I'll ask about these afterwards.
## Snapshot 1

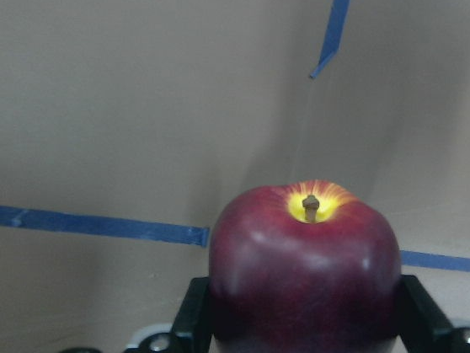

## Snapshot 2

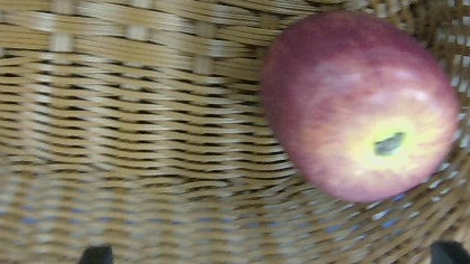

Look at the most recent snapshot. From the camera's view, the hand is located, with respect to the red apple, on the left.
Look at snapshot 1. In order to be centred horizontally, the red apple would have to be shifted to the left.
